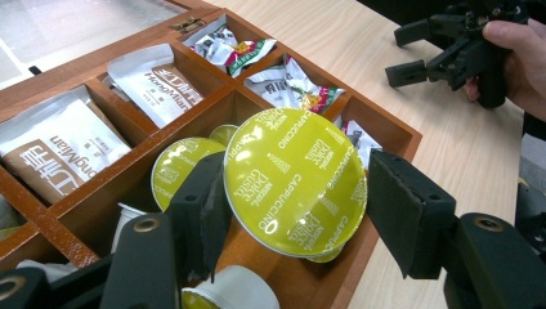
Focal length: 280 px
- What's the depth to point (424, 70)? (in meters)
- 0.289m
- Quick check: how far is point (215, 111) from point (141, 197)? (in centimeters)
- 6.9cm
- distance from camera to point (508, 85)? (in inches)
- 12.3in
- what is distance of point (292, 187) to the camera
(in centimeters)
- 9.4cm
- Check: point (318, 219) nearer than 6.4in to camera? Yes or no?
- Yes
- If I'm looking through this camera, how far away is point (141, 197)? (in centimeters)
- 16.1cm
